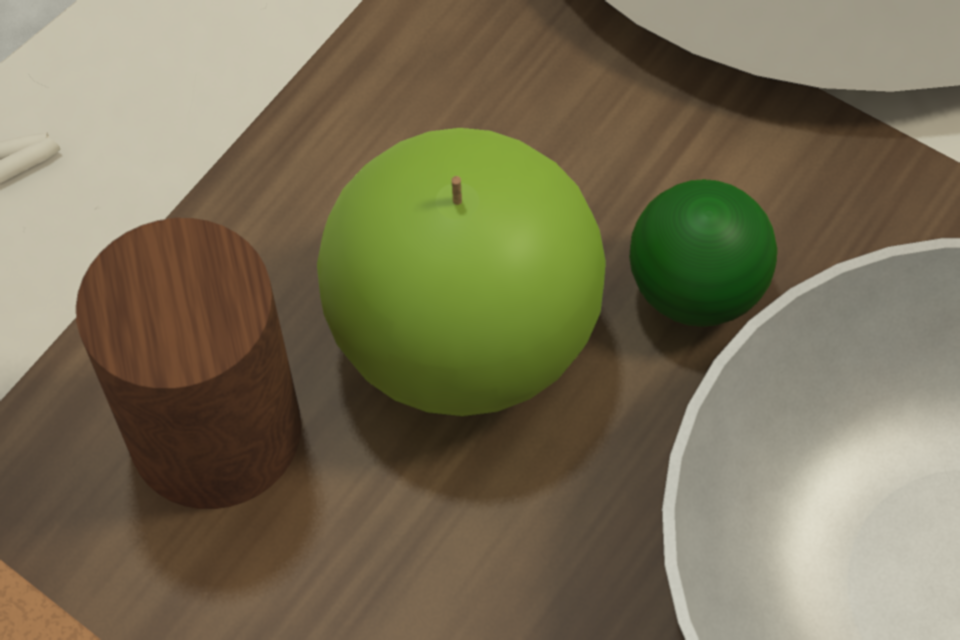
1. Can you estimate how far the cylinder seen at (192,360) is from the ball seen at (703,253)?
5.8 inches
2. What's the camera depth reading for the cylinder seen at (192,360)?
19.4 inches
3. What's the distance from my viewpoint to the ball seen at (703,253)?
21.5 inches
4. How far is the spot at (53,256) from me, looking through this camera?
23.5 inches
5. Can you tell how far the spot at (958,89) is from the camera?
24.5 inches
